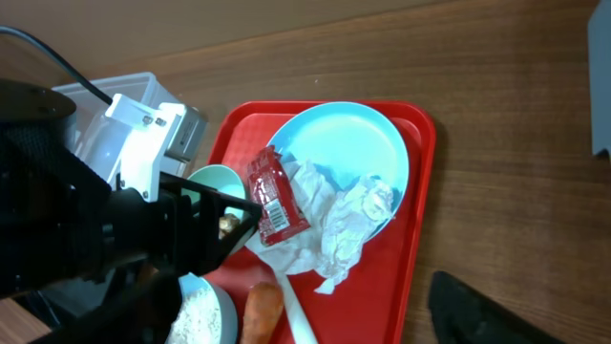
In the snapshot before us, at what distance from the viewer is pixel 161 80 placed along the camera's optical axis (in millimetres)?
617

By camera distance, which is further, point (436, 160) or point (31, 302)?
point (31, 302)

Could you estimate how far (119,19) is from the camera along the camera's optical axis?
0.571 metres

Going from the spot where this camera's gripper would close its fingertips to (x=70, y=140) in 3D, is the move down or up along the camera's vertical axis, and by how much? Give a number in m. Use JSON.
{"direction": "up", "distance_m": 0.052}

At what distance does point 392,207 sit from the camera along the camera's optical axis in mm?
305

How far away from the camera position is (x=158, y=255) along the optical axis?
232 mm

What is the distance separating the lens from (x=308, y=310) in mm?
322

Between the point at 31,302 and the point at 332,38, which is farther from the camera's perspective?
the point at 31,302

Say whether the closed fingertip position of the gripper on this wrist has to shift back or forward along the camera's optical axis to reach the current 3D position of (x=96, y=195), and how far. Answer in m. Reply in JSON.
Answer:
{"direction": "forward", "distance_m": 0.102}

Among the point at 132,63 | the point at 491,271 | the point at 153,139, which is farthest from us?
the point at 132,63

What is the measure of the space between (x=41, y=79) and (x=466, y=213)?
3.338 feet

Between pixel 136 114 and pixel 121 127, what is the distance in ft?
1.463

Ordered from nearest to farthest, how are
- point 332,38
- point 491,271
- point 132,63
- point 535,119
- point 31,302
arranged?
point 491,271, point 535,119, point 332,38, point 31,302, point 132,63

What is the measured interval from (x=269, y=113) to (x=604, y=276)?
38.8cm

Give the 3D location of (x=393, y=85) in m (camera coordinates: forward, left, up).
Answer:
(0.382, -0.113, 0.106)

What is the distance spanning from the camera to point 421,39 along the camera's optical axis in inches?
15.32

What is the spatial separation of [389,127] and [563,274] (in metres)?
0.197

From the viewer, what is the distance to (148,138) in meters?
0.227

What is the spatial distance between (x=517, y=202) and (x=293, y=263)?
218 mm

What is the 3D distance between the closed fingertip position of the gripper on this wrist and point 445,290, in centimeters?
4.1

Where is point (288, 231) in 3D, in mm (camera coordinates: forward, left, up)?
(329, 14, -64)

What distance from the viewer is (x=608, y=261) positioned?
24.0 centimetres

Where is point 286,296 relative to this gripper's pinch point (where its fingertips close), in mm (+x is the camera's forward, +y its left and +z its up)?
(235, 16, -99)

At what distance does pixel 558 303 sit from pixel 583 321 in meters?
0.017

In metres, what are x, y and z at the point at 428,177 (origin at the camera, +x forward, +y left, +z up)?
(0.305, -0.124, -0.006)

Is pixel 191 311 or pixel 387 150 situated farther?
pixel 191 311

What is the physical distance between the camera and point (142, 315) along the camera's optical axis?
74 mm
